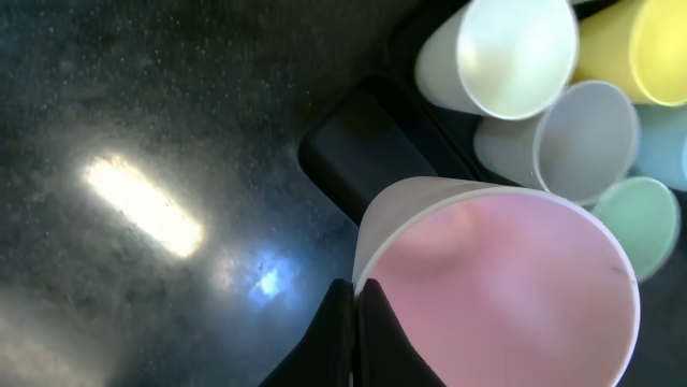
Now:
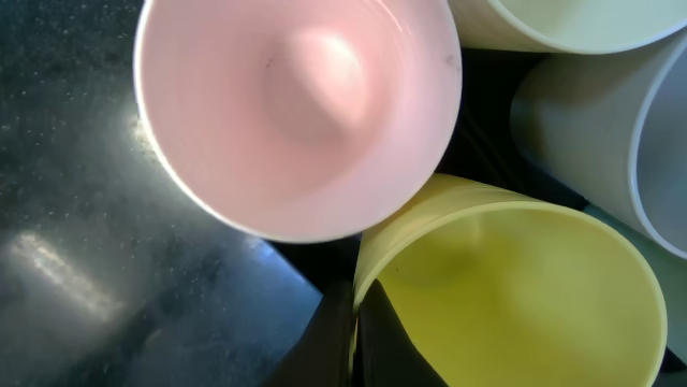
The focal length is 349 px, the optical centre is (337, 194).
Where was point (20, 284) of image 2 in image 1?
[162, 284]
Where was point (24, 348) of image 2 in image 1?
[160, 333]
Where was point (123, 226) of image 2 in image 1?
[235, 235]
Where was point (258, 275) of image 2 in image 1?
[322, 261]
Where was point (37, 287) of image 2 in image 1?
[173, 285]
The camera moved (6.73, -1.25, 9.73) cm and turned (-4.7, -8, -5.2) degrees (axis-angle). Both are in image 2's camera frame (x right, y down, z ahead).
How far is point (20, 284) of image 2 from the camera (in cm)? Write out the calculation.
Match in image 1: (162, 284)
Lens distortion: small
With the camera's turn undone = (162, 284) rotated by (4.7, 8, 5.2) degrees = (216, 237)
Disparity in x = 216 - 20 = 196 px
Pixels from centre = 216 - 337 = -121 px
Depth = (focal length · move right - pixels from centre · move ahead) / disparity = (349 · 6.73 - (-121) · 9.73) / 196 = (2348.77 - (-1177.33)) / 196 = 3526.1 / 196 = 18.0 cm
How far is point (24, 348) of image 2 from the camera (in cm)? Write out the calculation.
Match in image 1: (160, 333)
Lens distortion: small
With the camera's turn undone = (160, 333) rotated by (4.7, 8, 5.2) degrees = (212, 281)
Disparity in x = 212 - 24 = 188 px
Pixels from centre = 212 - 337 = -125 px
Depth = (focal length · move right - pixels from centre · move ahead) / disparity = (349 · 6.73 - (-125) · 9.73) / 188 = (2348.77 - (-1216.25)) / 188 = 3565.02 / 188 = 19.0 cm
